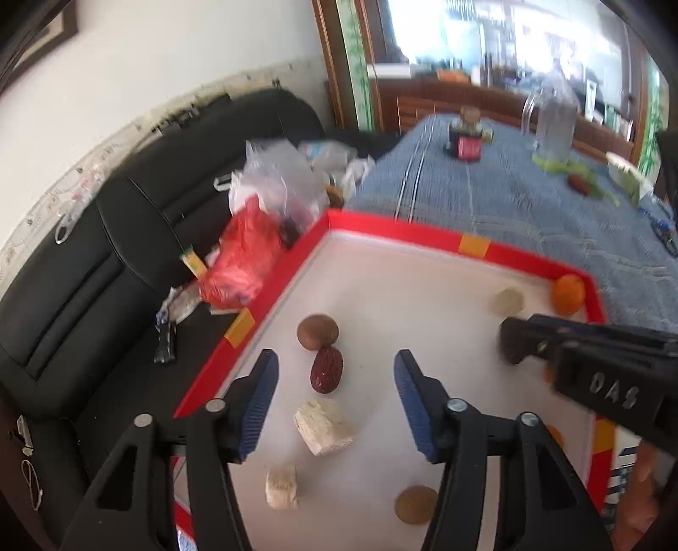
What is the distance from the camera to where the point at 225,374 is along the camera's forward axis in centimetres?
14.9

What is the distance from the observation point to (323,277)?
8.34 inches

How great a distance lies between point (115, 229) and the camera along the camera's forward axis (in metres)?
0.588

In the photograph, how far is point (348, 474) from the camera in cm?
11.4

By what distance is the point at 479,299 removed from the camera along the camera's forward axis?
0.596 ft

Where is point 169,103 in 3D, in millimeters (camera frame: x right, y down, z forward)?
(-691, -761, 715)

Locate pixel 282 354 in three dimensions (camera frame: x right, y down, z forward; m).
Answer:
(-0.036, 0.045, 0.168)

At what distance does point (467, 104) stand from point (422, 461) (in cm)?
112.8

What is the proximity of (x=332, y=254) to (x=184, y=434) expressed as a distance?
188mm

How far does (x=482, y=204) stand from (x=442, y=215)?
62 mm

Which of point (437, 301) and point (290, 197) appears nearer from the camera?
point (437, 301)

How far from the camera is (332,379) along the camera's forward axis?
142 mm

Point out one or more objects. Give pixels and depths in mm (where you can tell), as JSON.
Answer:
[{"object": "black sofa", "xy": [106, 263]}, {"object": "dark red date", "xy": [326, 370], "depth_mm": 144}, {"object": "round brown fruit", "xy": [317, 332], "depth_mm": 156}, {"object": "red tray", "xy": [384, 227], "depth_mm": 222}, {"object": "pale chunk", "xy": [323, 426], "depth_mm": 115}]

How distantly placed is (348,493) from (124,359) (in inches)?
33.25

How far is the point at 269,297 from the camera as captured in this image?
18.3 cm

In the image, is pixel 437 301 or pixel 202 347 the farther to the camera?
pixel 202 347

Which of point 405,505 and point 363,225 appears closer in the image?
point 405,505

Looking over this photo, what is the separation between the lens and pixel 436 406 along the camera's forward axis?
7.4 cm
